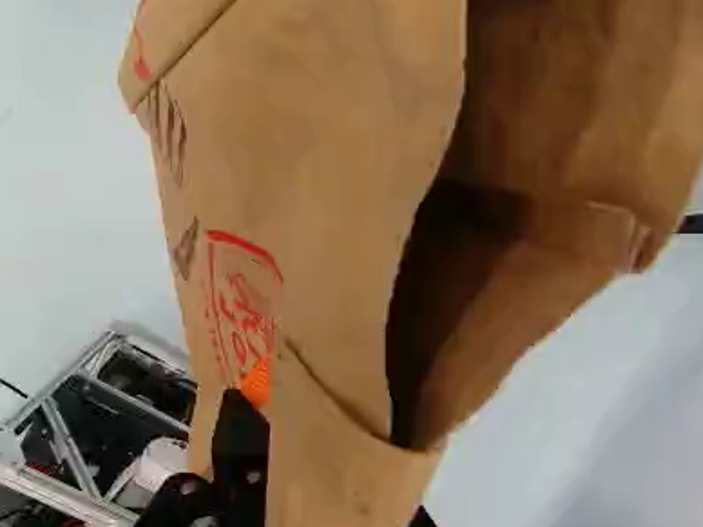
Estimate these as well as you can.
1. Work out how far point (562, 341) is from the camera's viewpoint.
around 117.6 centimeters
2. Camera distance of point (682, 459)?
around 132.5 centimeters
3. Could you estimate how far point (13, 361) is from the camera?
around 91.0 centimeters
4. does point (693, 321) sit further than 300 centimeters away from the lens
no
